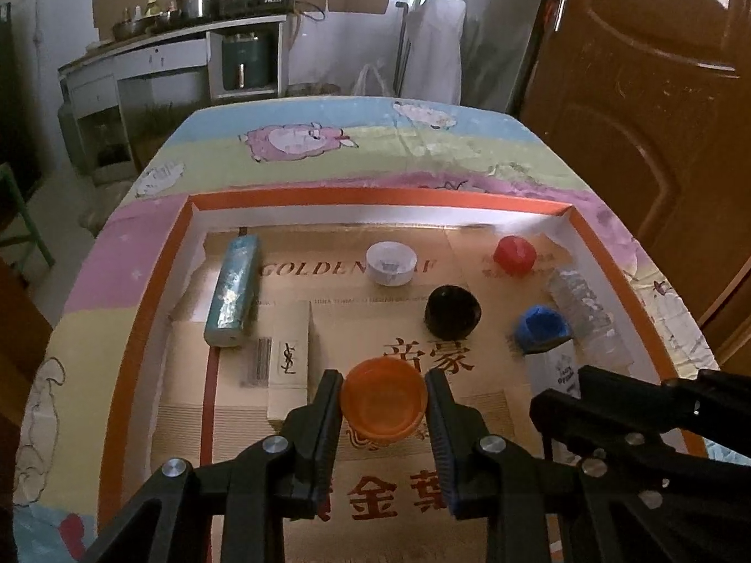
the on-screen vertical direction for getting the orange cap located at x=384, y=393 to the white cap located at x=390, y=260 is up
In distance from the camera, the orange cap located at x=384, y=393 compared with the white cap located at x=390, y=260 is closer.
